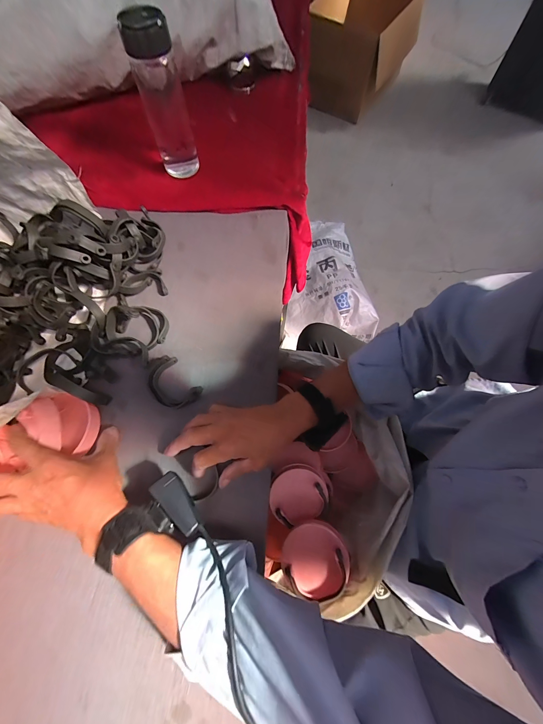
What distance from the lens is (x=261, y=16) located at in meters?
0.628

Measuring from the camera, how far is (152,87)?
465mm

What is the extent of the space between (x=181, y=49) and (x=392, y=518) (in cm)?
101.4

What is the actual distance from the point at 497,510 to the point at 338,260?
1.252m

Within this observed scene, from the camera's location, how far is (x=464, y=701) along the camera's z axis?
0.553 ft

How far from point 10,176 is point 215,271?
1.010 feet

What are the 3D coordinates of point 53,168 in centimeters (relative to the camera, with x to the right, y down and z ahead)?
(-31.0, -27.4, 39.2)

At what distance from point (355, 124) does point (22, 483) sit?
290.3 cm

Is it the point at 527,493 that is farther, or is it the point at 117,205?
the point at 117,205

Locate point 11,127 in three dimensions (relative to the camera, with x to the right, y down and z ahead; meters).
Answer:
(-0.307, -0.275, 0.327)

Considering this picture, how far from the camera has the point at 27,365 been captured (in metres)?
0.403

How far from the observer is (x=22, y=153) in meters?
0.356

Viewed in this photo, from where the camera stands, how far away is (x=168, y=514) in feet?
0.927

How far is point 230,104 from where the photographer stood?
0.668 meters

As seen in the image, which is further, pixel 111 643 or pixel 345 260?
pixel 345 260

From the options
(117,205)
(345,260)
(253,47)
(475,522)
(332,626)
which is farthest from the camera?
(345,260)

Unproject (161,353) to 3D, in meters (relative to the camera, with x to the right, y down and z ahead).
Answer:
(-0.176, -0.013, 0.432)

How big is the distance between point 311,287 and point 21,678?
49.90 inches

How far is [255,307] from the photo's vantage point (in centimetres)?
47.5

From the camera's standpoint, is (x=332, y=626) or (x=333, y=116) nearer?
(x=332, y=626)

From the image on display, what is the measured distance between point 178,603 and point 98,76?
3.093 ft

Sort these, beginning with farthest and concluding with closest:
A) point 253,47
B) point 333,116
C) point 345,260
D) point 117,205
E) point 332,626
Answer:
point 333,116 > point 345,260 > point 253,47 > point 117,205 > point 332,626

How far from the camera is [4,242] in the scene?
18.88 inches
